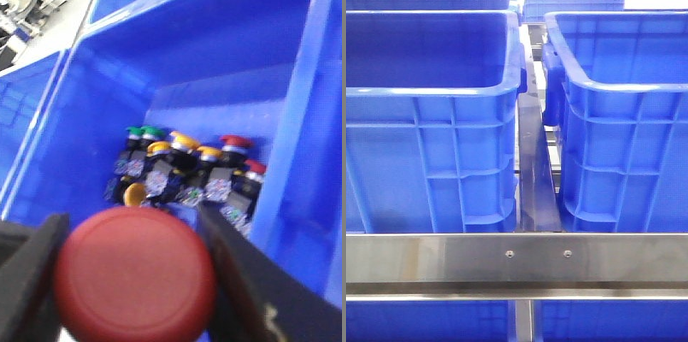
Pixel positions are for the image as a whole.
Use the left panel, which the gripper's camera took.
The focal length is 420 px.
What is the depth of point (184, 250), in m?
0.098
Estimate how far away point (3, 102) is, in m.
1.027
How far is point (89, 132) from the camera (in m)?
0.641
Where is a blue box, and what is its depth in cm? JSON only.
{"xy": [109, 85], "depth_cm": 66.2}
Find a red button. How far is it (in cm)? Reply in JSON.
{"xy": [135, 275], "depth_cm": 9.4}
